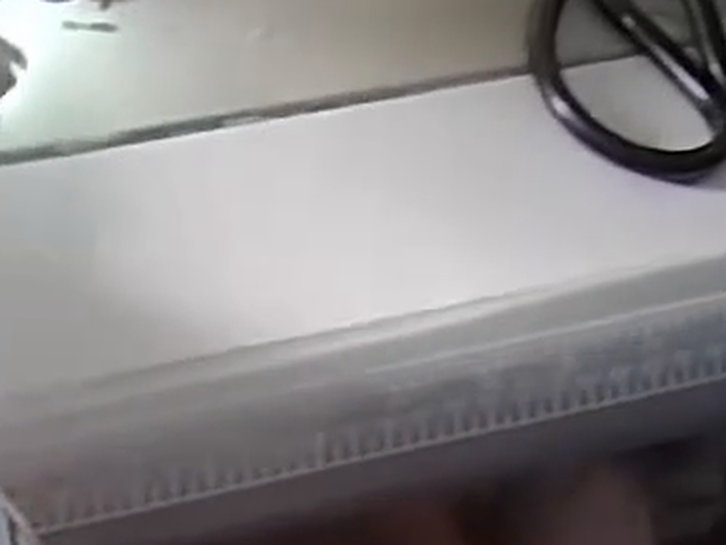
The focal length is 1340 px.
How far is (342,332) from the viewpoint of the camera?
0.375 metres

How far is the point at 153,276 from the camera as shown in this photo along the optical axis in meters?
0.370

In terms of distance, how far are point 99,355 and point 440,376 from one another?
0.094 metres

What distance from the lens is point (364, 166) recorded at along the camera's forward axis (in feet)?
1.336

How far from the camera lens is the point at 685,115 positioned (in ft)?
1.362

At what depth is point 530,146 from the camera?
0.418 m

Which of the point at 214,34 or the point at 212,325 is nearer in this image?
the point at 212,325

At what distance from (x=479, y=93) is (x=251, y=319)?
0.365 ft

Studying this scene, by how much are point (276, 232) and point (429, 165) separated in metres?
0.056

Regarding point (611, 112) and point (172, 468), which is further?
point (611, 112)

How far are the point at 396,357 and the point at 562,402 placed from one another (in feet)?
0.165

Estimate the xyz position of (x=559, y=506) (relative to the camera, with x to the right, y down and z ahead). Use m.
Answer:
(0.079, 0.094, 0.544)

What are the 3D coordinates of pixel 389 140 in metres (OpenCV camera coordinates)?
(0.008, -0.041, 0.415)

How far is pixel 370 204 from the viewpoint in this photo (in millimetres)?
399

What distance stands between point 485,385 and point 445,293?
29mm

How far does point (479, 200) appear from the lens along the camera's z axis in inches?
16.01

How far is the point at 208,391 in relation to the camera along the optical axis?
0.367 m

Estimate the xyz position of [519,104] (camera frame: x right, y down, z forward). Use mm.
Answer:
(50, -53, 425)

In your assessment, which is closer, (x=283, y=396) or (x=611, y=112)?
(x=283, y=396)

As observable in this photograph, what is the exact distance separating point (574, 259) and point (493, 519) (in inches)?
7.00

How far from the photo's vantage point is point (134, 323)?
14.37 inches
